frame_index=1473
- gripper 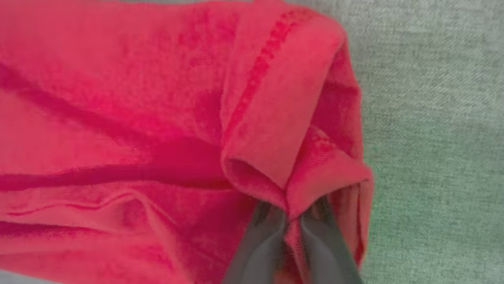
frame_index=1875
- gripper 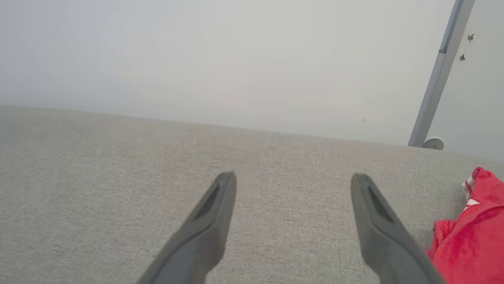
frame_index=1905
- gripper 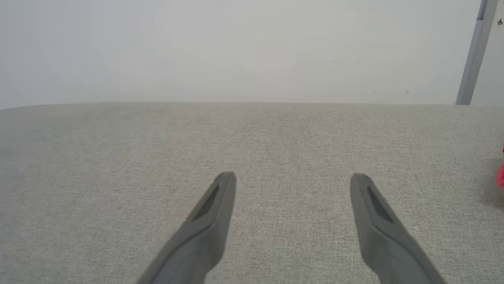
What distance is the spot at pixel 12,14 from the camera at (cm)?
~70.5 cm
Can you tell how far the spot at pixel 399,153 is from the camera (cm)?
~29.4 cm
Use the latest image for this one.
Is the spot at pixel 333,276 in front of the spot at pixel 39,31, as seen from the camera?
Yes
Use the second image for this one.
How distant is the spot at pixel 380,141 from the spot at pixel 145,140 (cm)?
~45.2 cm
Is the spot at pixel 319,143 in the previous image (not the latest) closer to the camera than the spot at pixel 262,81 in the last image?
Yes
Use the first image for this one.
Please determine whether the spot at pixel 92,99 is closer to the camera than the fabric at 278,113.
No
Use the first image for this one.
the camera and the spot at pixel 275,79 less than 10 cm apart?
Yes
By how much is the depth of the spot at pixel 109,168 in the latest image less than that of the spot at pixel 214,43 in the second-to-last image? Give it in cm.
20.3 cm
